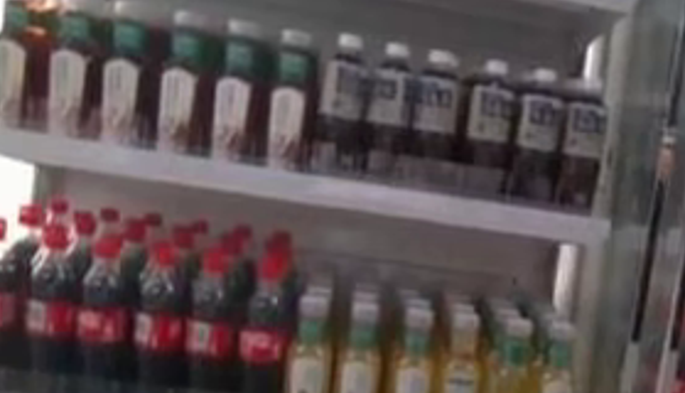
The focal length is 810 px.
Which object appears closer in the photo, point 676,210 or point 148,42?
point 676,210

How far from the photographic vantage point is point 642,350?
1.021 meters

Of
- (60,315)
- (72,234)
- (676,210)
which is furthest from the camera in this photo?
(72,234)

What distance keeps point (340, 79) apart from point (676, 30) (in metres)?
0.460

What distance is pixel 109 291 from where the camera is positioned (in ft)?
3.740

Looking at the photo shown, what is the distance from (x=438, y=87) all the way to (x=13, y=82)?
0.565m

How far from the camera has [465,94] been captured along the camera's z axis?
3.897 ft

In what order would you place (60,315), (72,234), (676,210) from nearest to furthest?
1. (676,210)
2. (60,315)
3. (72,234)

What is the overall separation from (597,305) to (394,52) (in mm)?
476

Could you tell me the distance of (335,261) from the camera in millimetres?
1418

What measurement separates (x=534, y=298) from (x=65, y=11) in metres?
0.805

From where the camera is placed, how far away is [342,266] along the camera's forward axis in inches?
55.47

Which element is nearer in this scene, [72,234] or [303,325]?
[303,325]

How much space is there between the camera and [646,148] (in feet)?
3.501

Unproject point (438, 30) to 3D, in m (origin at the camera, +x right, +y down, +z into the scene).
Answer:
(0.172, -0.287, 1.444)

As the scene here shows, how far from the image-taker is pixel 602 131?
1168 millimetres

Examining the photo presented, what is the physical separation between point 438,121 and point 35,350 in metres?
0.631

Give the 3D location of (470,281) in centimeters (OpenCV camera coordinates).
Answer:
(22.4, 14.8, 139.6)

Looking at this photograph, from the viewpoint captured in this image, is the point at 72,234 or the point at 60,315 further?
the point at 72,234

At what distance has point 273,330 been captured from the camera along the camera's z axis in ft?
3.747

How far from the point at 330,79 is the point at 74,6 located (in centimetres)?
34.9

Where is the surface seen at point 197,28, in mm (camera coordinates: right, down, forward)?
(-190, -225, 1180)

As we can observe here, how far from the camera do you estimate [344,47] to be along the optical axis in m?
1.179
